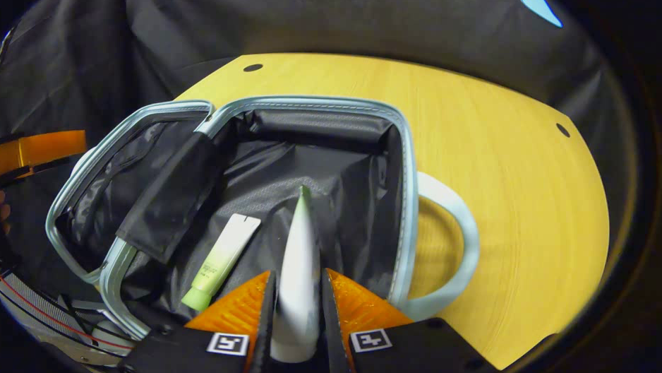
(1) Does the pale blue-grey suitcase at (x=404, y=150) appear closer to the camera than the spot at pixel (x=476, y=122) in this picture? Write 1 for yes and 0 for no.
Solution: 1
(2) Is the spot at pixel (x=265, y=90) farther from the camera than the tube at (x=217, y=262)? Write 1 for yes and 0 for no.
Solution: 1
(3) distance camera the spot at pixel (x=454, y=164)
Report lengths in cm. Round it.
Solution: 29 centimeters
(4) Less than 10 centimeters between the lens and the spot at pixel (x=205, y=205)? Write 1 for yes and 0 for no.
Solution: 0
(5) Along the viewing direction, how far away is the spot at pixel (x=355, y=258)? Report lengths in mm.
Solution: 214 millimeters
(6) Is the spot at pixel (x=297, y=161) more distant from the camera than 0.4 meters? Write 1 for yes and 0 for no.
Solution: 0
